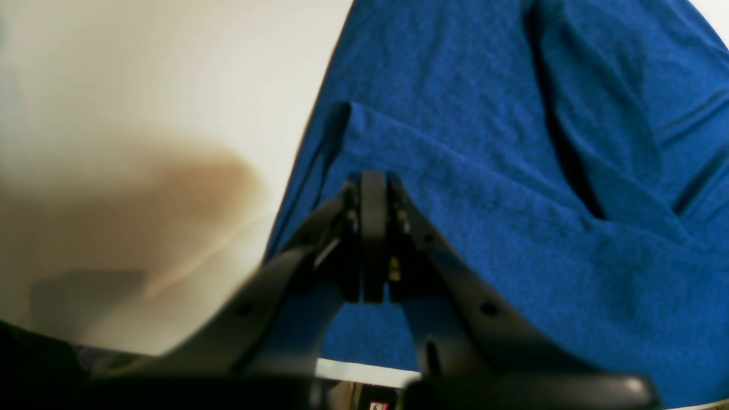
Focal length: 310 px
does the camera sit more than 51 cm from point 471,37 No.
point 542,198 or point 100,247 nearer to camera Point 100,247.
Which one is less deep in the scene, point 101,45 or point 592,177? Point 101,45.
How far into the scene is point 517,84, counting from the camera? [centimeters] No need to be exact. Around 21 cm.
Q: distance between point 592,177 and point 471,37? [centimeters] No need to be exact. Around 13 cm.
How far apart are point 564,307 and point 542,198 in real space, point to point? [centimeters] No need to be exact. Around 8 cm.
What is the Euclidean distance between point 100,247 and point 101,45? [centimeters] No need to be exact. Around 11 cm.
